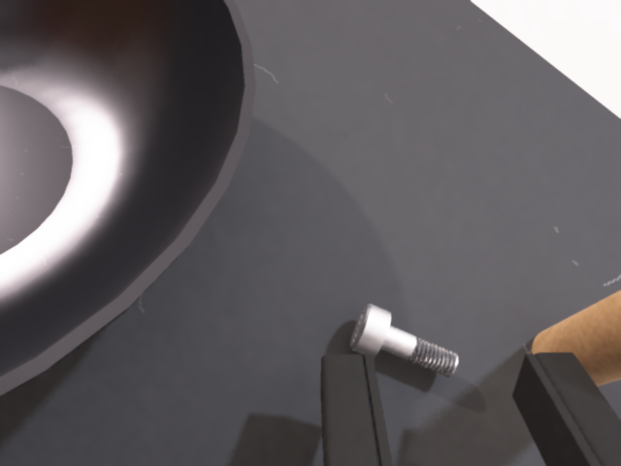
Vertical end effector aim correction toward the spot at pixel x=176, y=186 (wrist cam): up
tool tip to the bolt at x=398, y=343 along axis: 1.8 cm
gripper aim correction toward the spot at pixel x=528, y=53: 8.6 cm right, 5.3 cm up
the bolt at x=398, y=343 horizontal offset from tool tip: 0.8 cm left
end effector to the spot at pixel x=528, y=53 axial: 17.8 cm
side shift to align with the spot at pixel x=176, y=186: 7.4 cm left
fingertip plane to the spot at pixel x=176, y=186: 4.0 cm
